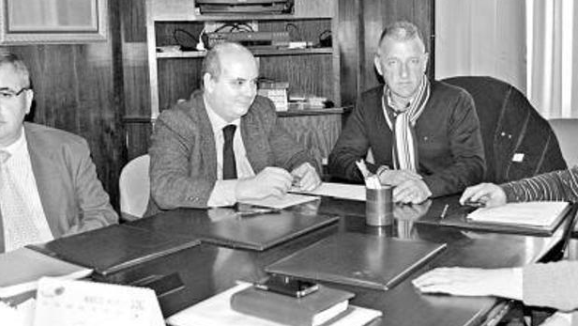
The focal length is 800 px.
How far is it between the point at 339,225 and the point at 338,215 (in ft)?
0.40

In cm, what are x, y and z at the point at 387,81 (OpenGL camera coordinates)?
(38, 31, -304)

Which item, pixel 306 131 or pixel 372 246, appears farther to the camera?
pixel 306 131

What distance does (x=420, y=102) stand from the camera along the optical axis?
10.0ft

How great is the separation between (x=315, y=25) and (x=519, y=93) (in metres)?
1.43

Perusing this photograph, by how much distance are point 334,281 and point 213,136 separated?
120 centimetres

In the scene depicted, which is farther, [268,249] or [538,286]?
[268,249]

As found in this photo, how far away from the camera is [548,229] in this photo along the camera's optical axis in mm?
1982

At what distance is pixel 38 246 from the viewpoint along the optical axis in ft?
6.22

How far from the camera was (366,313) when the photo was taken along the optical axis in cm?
138

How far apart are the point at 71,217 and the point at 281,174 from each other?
627mm

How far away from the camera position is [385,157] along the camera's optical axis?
3126 millimetres

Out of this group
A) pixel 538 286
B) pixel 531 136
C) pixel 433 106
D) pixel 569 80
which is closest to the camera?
pixel 538 286

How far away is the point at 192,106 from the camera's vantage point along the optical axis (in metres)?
2.69

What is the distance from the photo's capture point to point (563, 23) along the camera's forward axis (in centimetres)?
432

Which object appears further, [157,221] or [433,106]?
[433,106]

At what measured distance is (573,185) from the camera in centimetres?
245

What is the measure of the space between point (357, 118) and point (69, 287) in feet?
7.03

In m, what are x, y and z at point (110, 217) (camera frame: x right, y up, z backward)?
(-0.53, -0.16, -2.38)

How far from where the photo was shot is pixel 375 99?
10.5 ft

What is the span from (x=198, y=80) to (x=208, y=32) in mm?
294

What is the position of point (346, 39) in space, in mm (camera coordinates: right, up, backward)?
(334, 711, -4611)

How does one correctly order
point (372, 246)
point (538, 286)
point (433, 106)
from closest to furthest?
point (538, 286)
point (372, 246)
point (433, 106)
